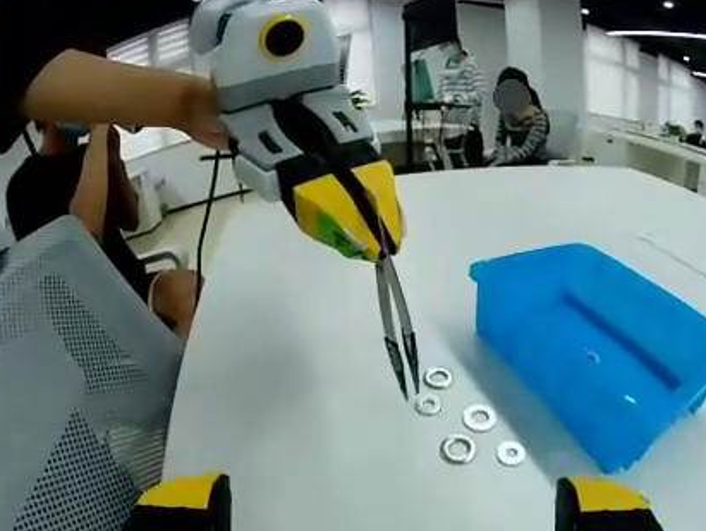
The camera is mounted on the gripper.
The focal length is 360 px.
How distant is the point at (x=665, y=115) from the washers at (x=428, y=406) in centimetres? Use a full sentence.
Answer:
The washers at (x=428, y=406) and the point at (x=665, y=115) sit about 678.4 cm from each other.
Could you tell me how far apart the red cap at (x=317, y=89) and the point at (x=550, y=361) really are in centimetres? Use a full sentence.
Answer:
I can't see the red cap here.
